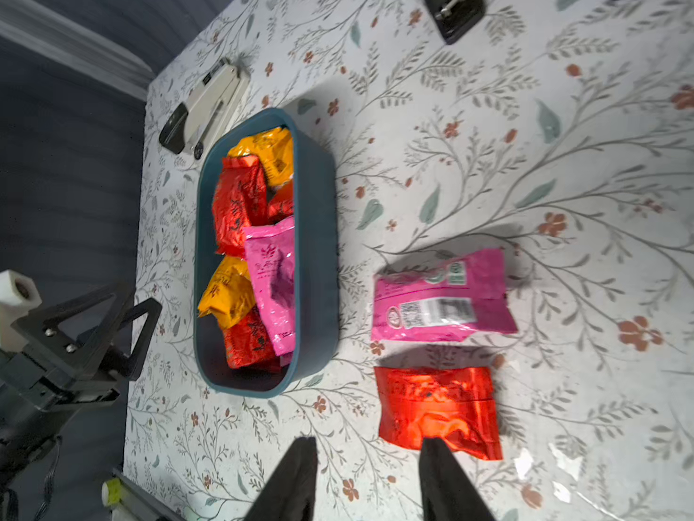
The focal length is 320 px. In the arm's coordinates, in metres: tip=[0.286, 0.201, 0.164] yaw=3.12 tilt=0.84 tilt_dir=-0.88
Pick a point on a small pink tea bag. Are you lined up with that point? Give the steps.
Small pink tea bag: at (448, 303)
Spot straight below the gripper: (505, 379)
Gap right in the image ≈ -0.018 m
Gap up in the image ≈ 0.048 m
Image right, in the arm's axes = (cos(yaw), sin(yaw)) = (cos(3.12), sin(3.12)) = (-1.000, 0.022)
Image up, in the arm's axes = (-sin(yaw), cos(yaw)) = (-0.022, -1.000)
Move = gap right * image right + gap up * image up = -0.018 * (-1.000, 0.022) + 0.048 * (-0.022, -1.000) = (0.017, -0.048) m
New position = tip + move = (0.286, 0.201) + (0.017, -0.048) = (0.303, 0.153) m
Distance to move = sqrt(0.017^2 + (-0.048)^2) = 0.051 m
Lined up (within 0.02 m)? 0.051 >= 0.02, so no
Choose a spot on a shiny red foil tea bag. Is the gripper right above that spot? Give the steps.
Shiny red foil tea bag: at (436, 403)
Spot straight below the gripper: (505, 379)
Gap right in the image ≈ -0.041 m
Gap up in the image ≈ -0.016 m
Image right, in the arm's axes = (cos(yaw), sin(yaw)) = (cos(3.12), sin(3.12)) = (-1.000, 0.022)
Image up, in the arm's axes = (-sin(yaw), cos(yaw)) = (-0.022, -1.000)
Move = gap right * image right + gap up * image up = -0.041 * (-1.000, 0.022) + (-0.016) * (-0.022, -1.000) = (0.041, 0.015) m
New position = tip + move = (0.286, 0.201) + (0.041, 0.015) = (0.327, 0.216) m
Distance to move = sqrt(0.041^2 + 0.015^2) = 0.044 m
Lined up (within 0.02 m)? 0.044 >= 0.02, so no
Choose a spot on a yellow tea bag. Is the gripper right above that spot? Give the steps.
Yellow tea bag: at (229, 299)
Spot straight below the gripper: (505, 379)
Gap right in the image ≈ -0.243 m
Gap up in the image ≈ 0.056 m
Image right, in the arm's axes = (cos(yaw), sin(yaw)) = (cos(3.12), sin(3.12)) = (-1.000, 0.022)
Image up, in the arm's axes = (-sin(yaw), cos(yaw)) = (-0.022, -1.000)
Move = gap right * image right + gap up * image up = -0.243 * (-1.000, 0.022) + 0.056 * (-0.022, -1.000) = (0.242, -0.061) m
New position = tip + move = (0.286, 0.201) + (0.242, -0.061) = (0.528, 0.140) m
Distance to move = sqrt(0.242^2 + (-0.061)^2) = 0.250 m
Lined up (within 0.02 m)? 0.250 >= 0.02, so no
